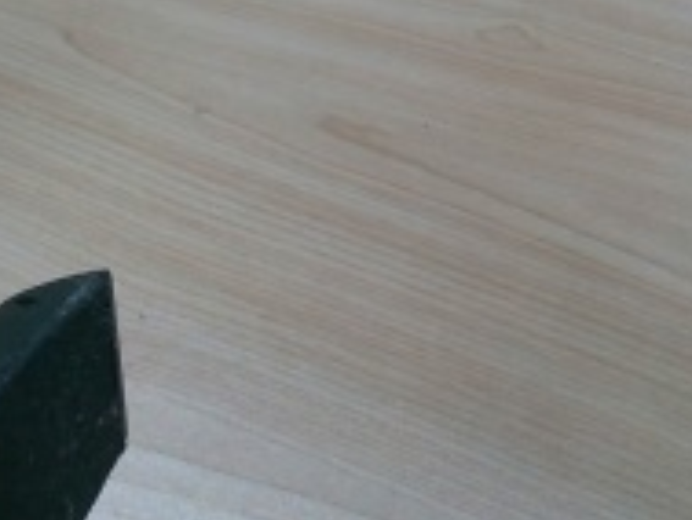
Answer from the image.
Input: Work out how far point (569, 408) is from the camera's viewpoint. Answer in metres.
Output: 0.18 metres.
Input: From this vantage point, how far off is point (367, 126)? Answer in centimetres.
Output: 23 centimetres.
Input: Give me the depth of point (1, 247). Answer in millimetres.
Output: 206 millimetres.
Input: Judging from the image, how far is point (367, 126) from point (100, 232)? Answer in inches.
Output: 3 inches.
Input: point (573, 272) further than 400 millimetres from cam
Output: No.
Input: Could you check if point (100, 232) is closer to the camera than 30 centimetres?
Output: Yes.
